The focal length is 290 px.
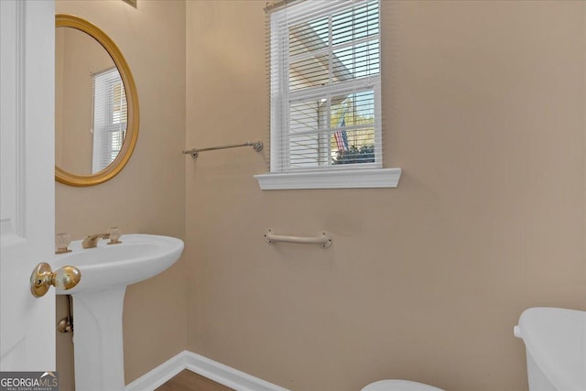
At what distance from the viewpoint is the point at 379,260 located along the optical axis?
4.35 feet

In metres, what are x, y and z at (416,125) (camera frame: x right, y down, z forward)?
(0.53, -0.30, 1.25)

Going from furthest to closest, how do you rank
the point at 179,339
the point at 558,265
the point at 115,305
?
1. the point at 179,339
2. the point at 115,305
3. the point at 558,265

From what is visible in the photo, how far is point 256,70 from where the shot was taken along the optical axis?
5.37 ft

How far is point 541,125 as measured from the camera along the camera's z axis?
3.43 feet

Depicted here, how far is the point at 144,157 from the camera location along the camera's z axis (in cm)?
168

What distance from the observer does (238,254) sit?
1716mm

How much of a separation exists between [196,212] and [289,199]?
27.8 inches

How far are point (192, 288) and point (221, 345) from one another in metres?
0.40

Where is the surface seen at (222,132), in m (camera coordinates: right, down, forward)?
(-0.43, -0.38, 1.77)

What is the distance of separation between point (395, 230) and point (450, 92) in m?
0.61

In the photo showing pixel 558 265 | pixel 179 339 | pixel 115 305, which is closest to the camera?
pixel 558 265

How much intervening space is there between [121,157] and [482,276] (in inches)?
70.4

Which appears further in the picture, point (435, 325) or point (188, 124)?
point (188, 124)

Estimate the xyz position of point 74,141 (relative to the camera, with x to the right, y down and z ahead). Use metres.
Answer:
(-1.04, -0.26, 1.39)

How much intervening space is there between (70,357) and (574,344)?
1.88 m

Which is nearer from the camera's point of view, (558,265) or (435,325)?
(558,265)

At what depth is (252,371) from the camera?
166 centimetres

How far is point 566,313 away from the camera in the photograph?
2.90ft

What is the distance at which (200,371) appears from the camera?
5.99 feet

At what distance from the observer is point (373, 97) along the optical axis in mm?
1378

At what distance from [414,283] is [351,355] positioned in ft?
1.57

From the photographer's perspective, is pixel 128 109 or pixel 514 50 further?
pixel 128 109
